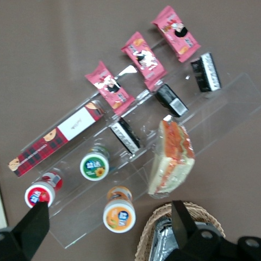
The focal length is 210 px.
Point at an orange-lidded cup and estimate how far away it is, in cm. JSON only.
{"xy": [118, 209], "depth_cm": 35.2}
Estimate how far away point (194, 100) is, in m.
0.557
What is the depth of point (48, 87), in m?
0.551
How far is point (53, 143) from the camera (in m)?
0.457
